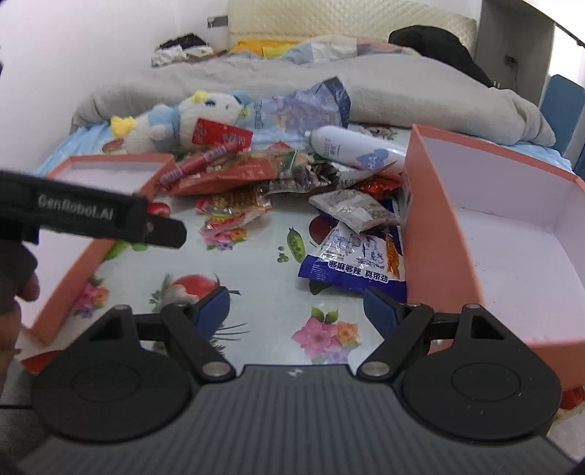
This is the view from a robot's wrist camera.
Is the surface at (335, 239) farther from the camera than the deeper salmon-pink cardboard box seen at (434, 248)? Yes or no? Yes.
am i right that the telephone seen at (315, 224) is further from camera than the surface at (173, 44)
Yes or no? I can't see the telephone here.
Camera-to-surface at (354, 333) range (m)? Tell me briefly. About 0.224 m from the camera.
